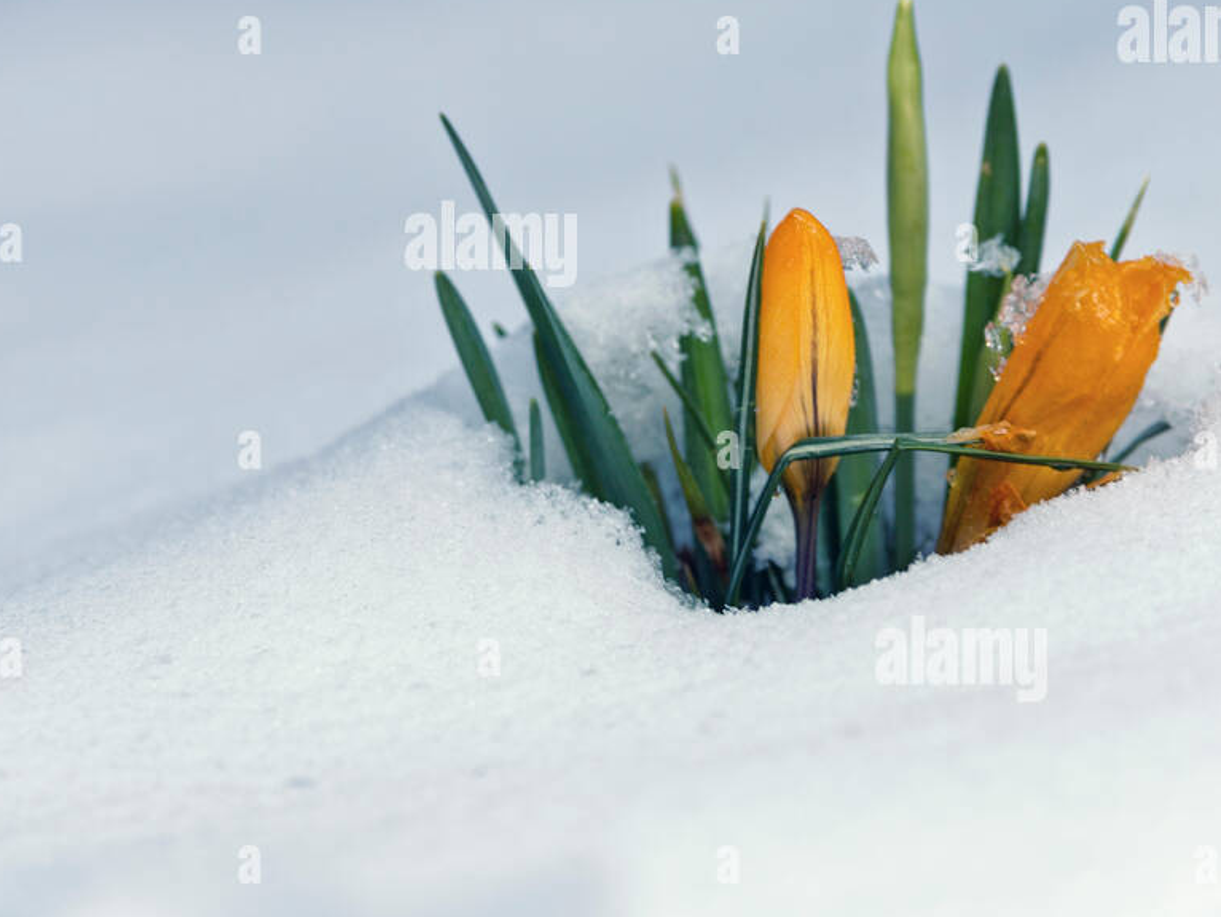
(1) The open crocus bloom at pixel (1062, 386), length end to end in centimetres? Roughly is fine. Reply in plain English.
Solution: 5cm.
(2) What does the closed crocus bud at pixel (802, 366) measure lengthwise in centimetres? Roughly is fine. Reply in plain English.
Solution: Somewhere around 5cm.
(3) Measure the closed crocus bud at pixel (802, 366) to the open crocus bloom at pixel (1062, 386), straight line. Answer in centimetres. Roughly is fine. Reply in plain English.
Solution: approx 3cm
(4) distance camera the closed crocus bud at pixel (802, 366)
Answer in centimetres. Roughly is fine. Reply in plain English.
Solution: Its depth is about 29cm.
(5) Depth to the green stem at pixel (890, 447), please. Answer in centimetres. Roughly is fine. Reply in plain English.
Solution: The depth is 29cm.
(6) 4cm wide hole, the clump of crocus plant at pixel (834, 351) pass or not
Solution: no
